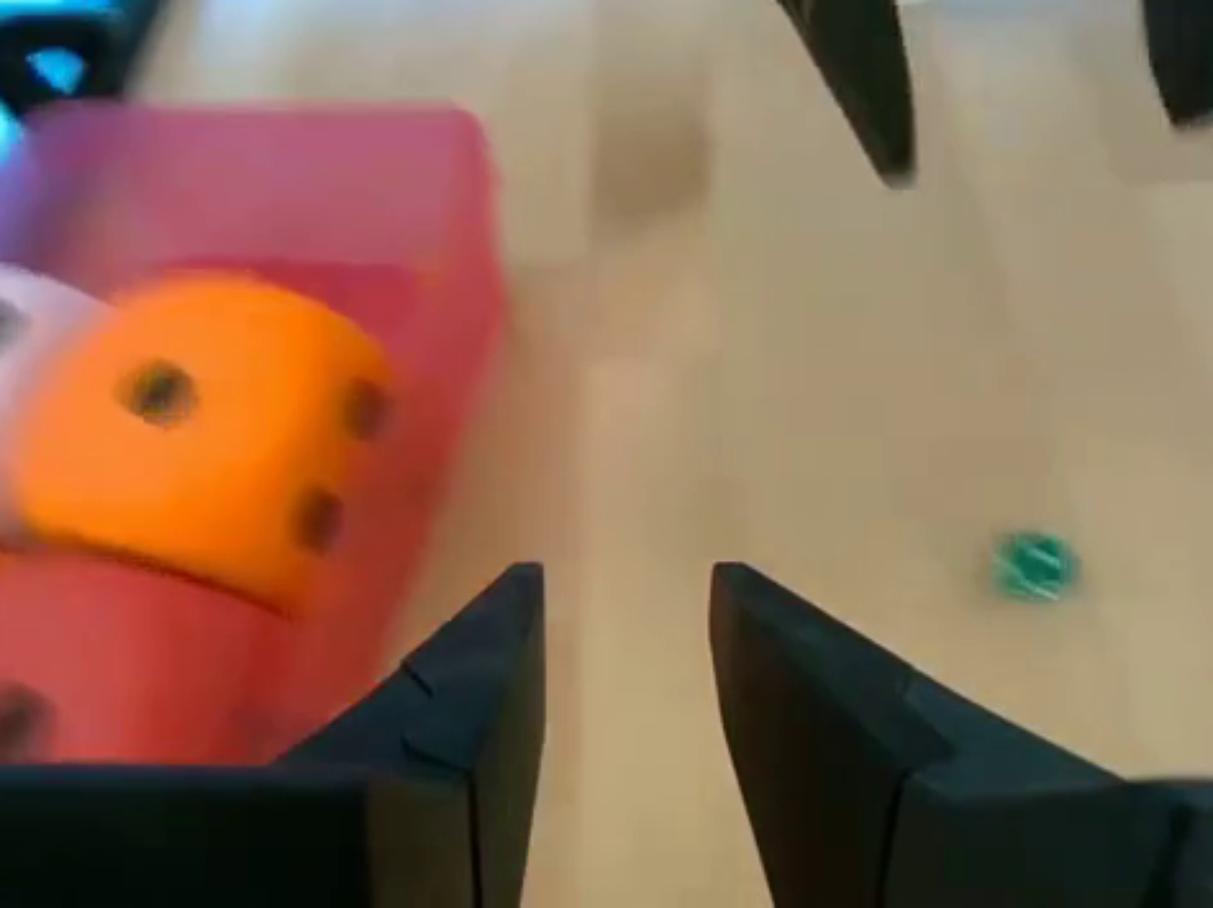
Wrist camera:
Please work out how wide the orange die @ (206, 409) is. Report lengths in metres.
Answer: 0.082 metres
